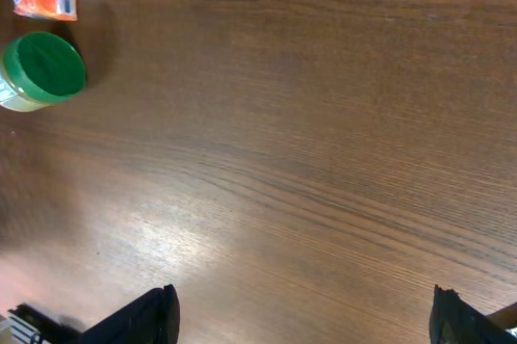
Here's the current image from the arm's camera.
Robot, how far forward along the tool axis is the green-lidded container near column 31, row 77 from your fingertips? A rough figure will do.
Approximately 27 cm.
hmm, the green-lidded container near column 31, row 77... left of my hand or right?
Left, judging by the image.
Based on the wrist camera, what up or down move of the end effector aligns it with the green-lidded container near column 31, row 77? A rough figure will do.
Estimate: 3 cm up.
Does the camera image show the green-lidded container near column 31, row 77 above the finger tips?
Yes.
